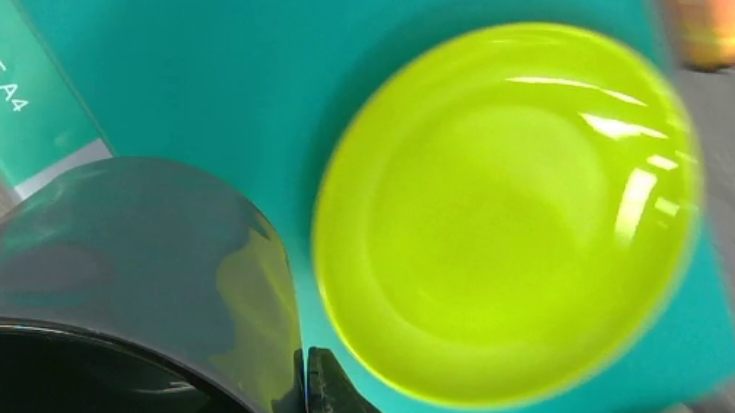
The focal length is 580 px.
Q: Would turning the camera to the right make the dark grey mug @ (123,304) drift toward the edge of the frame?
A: yes
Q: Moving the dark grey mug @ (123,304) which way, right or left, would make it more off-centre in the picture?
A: left
